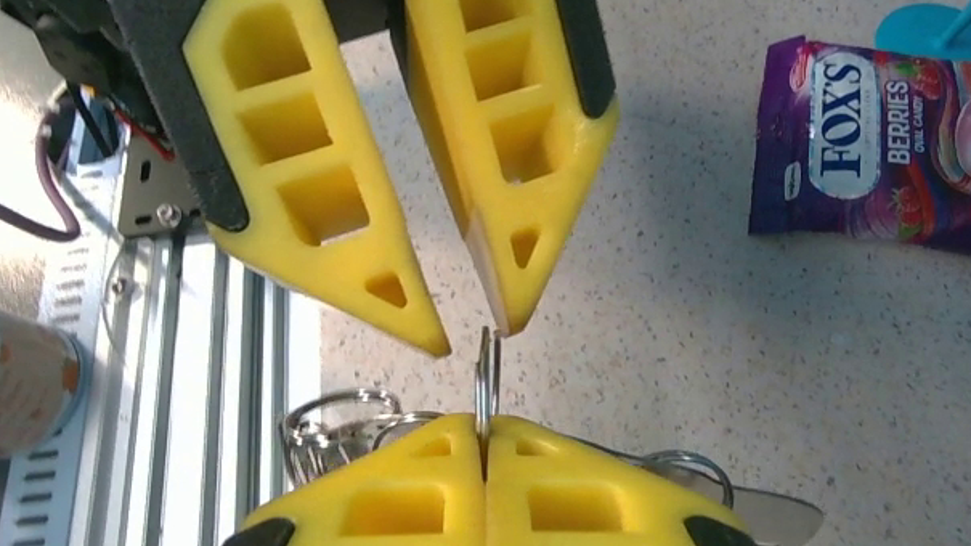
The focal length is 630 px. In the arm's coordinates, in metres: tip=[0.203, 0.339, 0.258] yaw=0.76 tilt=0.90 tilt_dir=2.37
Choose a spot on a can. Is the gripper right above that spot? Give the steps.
Can: pixel (23, 368)
Where the gripper would land: (511, 490)
Error right in the picture: about -0.241 m
Error up in the picture: about 0.056 m
Picture right, in the arm's axes = (cos(yaw), sin(yaw)) = (cos(0.76), sin(0.76)) = (0.725, 0.689)
Picture up, in the arm's axes = (-sin(yaw), cos(yaw)) = (-0.689, 0.725)
Move = error right * picture right + error up * picture up = -0.241 * (0.725, 0.689) + 0.056 * (-0.689, 0.725) = (-0.213, -0.125) m
New position = tip + move = (0.203, 0.339) + (-0.213, -0.125) = (-0.010, 0.214) m
Distance to move = sqrt((-0.213)^2 + (-0.125)^2) = 0.247 m
Lined up (within 0.02 m)? 0.247 >= 0.02, so no
